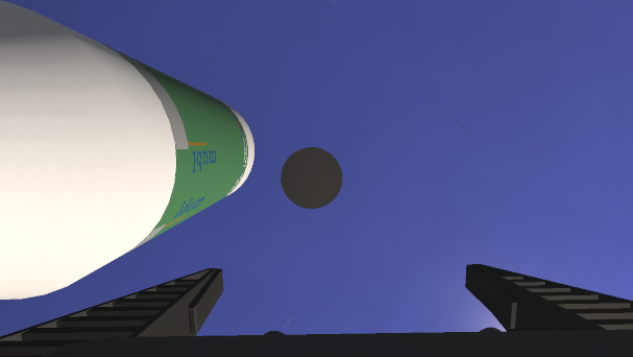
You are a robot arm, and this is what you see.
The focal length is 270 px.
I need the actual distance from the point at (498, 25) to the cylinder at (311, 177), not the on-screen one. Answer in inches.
5.1 inches
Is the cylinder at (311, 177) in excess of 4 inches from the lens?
yes
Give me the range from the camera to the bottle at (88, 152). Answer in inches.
1.8 inches
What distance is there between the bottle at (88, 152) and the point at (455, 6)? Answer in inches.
6.8 inches
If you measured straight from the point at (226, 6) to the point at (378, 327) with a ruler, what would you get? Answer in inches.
7.9 inches
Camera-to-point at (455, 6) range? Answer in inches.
5.8 inches
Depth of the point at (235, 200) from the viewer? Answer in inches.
6.2 inches
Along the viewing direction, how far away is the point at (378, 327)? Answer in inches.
6.6 inches
